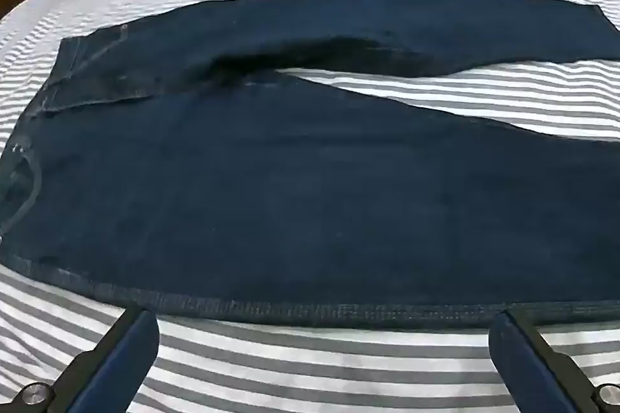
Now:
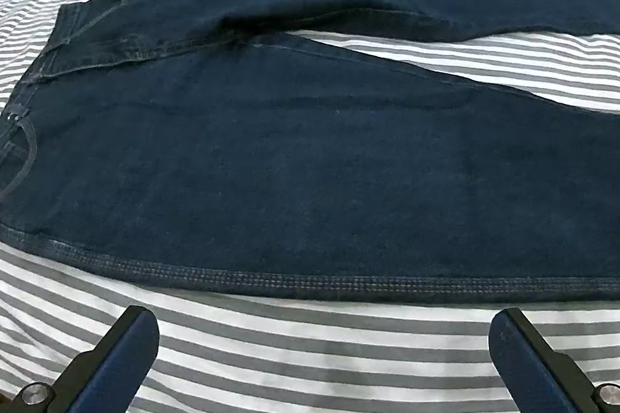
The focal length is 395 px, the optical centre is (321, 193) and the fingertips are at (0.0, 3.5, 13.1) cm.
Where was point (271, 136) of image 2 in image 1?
[262, 172]
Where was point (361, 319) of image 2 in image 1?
[345, 344]
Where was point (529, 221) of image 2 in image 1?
[508, 248]
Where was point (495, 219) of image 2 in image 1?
[473, 248]
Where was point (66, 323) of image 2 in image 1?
[71, 346]
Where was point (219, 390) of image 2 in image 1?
[211, 408]
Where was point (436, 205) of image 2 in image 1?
[417, 236]
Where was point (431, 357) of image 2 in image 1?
[415, 379]
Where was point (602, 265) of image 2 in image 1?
[579, 288]
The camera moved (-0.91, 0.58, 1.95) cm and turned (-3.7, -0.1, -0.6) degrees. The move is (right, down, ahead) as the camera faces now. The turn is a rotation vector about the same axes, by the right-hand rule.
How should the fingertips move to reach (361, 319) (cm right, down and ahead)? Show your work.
Same point in image 1: (345, 344)
Lens distortion: small
Without the rotation = (345, 344) rotated by (3.7, 0.1, 0.6) degrees = (344, 316)
Parallax in x = 344 - 361 = -17 px
Pixels from centre = 344 - 321 = 23 px
Depth = (focal length · move right - pixels from centre · move ahead) / parallax = (395 · (-0.91) - 23 · 1.95) / (-17) = (-359.45 - 44.85) / (-17) = -404.3 / (-17) = 23.8 cm
Right of the camera ≈ 2.5 cm
Down from the camera ≈ 7.9 cm
From the fingertips = (right, down, depth) - fingertips = (2.5, 7.9, 23.8) - (0.0, 3.5, 13.1) = (2.5, 4.4, 10.7) cm
Between the fingers? no
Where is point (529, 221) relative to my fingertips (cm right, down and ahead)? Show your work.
Same point in image 1: (508, 248)
Lens distortion: too large to triangulate
Depth by eye ≈ 25.7 cm
Right of the camera ≈ 15.1 cm
Down from the camera ≈ 2.0 cm
From the fingertips = (right, down, depth) - fingertips = (15.1, 2.0, 25.7) - (0.0, 3.5, 13.1) = (15.1, -1.5, 12.6) cm
Between the fingers? no
